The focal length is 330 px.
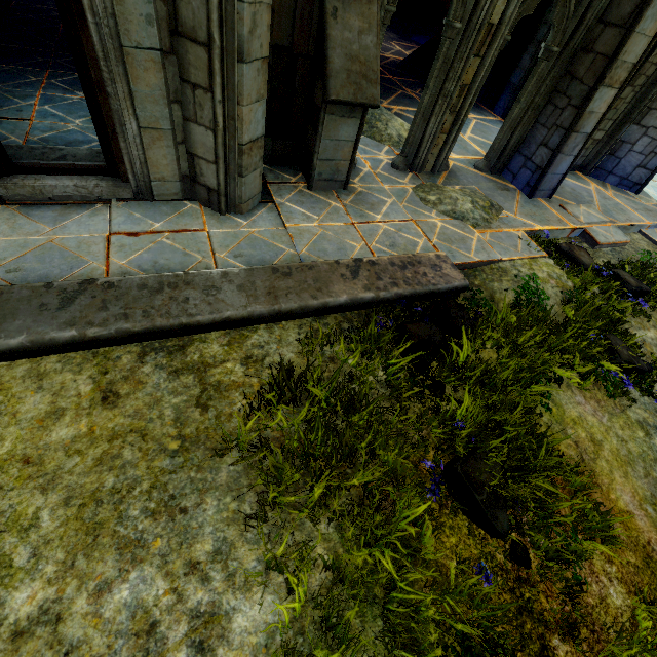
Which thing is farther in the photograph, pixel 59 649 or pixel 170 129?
pixel 170 129

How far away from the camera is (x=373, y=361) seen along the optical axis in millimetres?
3635

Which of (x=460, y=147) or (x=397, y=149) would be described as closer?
(x=397, y=149)

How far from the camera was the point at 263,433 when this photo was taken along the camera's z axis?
2773 millimetres

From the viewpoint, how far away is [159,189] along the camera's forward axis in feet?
14.1

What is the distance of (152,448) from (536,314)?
15.8 ft

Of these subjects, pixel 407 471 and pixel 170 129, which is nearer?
pixel 407 471

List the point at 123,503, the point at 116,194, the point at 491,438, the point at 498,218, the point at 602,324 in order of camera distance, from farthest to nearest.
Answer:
the point at 498,218
the point at 602,324
the point at 116,194
the point at 491,438
the point at 123,503

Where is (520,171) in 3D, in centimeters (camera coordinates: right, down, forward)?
(414, -337, 707)

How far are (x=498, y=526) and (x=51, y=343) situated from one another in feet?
13.0

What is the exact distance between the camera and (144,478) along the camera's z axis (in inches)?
92.8

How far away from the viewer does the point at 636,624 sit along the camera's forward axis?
8.89 feet

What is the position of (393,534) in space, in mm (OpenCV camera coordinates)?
(435, 1374, 2193)

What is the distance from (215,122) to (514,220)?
5.41 meters

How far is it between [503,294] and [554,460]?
2598mm

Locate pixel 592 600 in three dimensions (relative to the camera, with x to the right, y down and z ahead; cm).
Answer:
(217, 223, 269)

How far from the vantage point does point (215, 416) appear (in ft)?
9.27

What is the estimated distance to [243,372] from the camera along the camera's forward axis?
3.21 meters

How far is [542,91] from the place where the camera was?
20.3ft

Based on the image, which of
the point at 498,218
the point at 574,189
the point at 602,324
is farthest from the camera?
the point at 574,189

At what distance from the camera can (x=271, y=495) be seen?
223 cm

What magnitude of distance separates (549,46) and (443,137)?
2.13 metres

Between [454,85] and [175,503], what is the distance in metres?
6.94
